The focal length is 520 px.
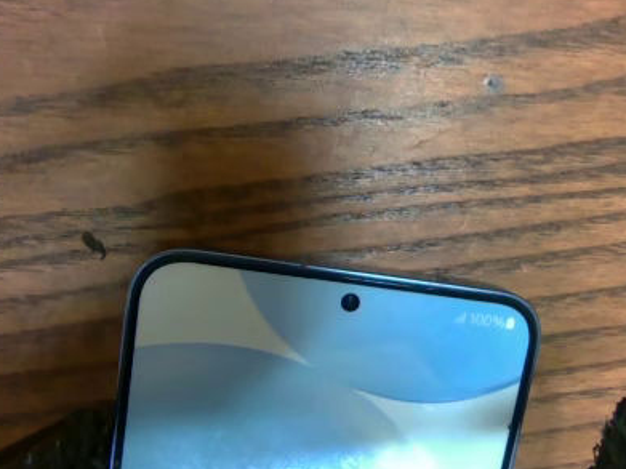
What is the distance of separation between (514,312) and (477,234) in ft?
0.06

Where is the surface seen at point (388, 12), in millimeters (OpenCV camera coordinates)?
(14, -40, 95)

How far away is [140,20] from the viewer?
9.2cm

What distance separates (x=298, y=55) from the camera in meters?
0.10

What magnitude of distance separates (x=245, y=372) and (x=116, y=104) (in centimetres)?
5.3

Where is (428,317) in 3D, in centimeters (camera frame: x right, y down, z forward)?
(2.3, 1.6, 10.1)

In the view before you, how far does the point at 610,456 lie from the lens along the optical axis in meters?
0.10

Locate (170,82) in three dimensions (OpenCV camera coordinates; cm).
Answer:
(-2.4, -2.6, 9.4)

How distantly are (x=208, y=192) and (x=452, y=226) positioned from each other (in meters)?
0.05

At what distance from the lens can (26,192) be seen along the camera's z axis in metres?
0.09

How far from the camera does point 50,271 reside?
0.314 feet

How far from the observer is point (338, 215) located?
0.10 metres

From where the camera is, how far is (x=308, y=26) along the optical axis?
94 millimetres

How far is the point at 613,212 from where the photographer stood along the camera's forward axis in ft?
0.34

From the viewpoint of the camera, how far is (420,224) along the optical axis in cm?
10.0

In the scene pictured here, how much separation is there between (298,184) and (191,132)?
0.02 meters

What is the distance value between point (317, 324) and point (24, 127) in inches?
2.39

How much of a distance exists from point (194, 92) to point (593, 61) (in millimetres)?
77
